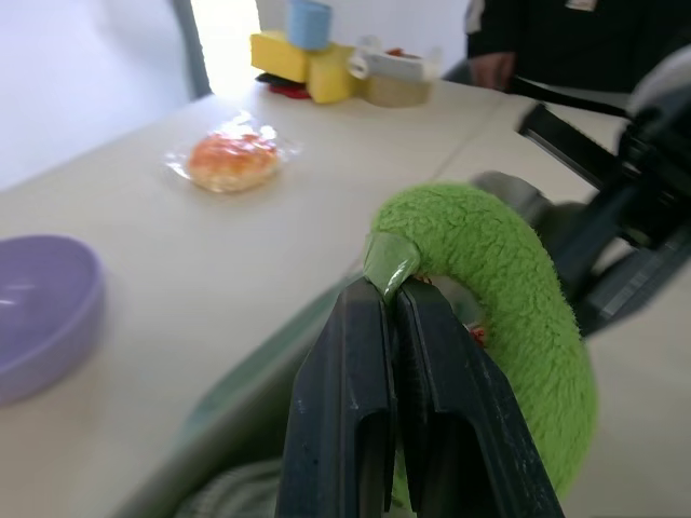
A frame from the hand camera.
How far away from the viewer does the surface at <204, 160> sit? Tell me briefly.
It's about 478 millimeters away.
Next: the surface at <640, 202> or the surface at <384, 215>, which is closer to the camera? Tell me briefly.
The surface at <384, 215> is nearer the lens.
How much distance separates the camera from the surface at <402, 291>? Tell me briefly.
The camera is 91 millimeters from the surface at <402, 291>.
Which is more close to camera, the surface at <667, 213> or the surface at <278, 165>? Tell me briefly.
That would be the surface at <667, 213>.
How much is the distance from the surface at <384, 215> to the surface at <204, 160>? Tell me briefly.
Just about 425 millimeters.
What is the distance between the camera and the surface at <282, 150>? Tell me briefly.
Close to 548 millimeters.
